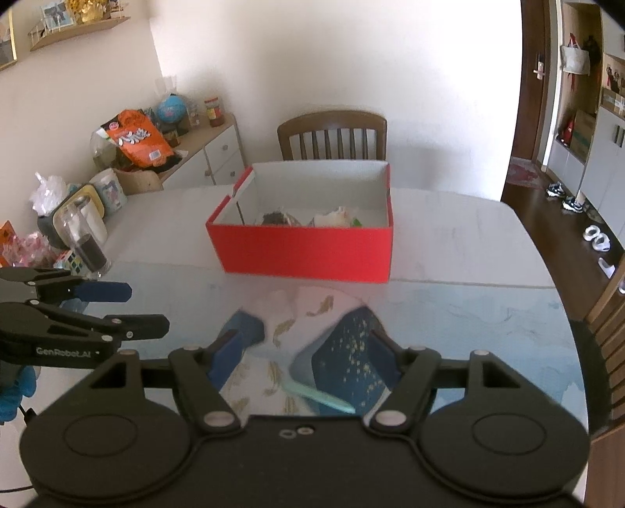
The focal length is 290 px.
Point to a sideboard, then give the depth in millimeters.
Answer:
(207,152), 1035 millimeters

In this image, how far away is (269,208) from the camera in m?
0.626

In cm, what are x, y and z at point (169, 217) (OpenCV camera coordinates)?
(-34.8, -12.6, 67.4)

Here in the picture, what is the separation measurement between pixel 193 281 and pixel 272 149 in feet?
3.258

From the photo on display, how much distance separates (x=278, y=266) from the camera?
0.456 m

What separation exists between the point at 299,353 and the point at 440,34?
1.189 m

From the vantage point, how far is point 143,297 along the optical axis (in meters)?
0.478

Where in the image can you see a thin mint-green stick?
[316,397]

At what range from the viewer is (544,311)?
0.346 m

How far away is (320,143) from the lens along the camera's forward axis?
3.870 ft

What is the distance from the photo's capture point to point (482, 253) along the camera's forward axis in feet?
1.493

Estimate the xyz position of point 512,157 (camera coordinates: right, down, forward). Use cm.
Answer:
(211.9, -112.0, 227.7)

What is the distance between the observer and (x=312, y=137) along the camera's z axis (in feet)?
3.782

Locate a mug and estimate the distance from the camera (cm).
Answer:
(111, 192), 72.5 cm

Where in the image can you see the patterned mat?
(449, 321)

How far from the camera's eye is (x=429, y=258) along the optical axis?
465 millimetres

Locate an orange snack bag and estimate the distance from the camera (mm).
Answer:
(137, 137), 720 mm

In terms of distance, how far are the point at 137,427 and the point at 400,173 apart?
1.367m

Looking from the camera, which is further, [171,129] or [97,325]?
[171,129]

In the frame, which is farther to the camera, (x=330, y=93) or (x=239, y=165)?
(x=239, y=165)

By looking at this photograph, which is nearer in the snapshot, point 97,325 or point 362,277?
point 97,325

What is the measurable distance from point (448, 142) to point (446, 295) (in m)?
0.978
